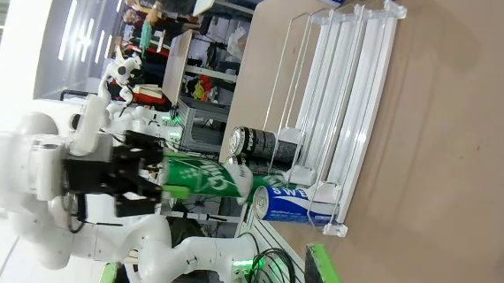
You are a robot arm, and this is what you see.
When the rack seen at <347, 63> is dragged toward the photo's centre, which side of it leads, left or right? left
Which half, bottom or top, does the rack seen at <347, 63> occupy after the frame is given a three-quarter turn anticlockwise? bottom
